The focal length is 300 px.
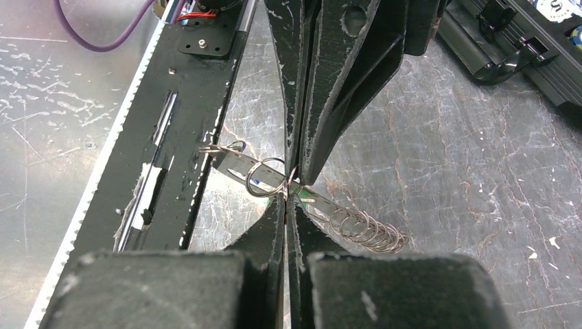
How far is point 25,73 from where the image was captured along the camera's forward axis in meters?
0.393

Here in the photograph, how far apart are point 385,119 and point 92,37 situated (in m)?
0.412

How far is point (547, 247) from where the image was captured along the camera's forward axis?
0.278 metres

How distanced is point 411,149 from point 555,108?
0.170 m

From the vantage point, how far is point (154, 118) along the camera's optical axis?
354 mm

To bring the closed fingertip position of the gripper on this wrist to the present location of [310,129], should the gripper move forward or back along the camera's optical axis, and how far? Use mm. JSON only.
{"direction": "back", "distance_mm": 24}

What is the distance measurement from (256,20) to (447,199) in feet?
1.078

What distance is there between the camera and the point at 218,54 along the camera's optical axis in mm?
375

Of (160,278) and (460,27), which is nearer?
(160,278)

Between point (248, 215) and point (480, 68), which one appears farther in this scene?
point (480, 68)

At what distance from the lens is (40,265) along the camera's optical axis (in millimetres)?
300

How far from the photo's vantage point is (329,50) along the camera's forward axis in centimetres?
10.4

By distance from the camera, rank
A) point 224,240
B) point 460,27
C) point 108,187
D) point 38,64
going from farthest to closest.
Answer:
1. point 38,64
2. point 460,27
3. point 108,187
4. point 224,240

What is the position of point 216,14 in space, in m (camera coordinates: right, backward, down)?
(-0.099, -0.398, -0.204)

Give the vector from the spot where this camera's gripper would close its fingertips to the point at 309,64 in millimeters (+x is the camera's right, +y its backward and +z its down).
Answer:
(9, 37, -55)

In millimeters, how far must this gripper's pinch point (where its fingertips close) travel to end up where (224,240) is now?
174

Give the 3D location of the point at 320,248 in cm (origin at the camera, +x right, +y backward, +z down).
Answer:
(0.8, -8.0, 2.2)

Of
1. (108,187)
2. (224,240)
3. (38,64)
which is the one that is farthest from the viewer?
(38,64)

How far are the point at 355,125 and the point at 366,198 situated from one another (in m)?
0.086

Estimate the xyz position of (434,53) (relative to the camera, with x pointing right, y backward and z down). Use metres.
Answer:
(0.179, -0.365, -0.139)

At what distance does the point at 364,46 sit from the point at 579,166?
0.324m

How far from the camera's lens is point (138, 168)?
33.2 cm

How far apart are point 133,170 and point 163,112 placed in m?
0.077

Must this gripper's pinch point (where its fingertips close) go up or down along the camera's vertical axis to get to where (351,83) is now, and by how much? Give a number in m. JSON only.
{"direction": "up", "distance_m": 0.052}

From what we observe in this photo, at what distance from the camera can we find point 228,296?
0.031 metres

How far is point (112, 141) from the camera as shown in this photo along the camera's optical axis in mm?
347

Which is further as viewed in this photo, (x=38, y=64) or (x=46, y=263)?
(x=38, y=64)
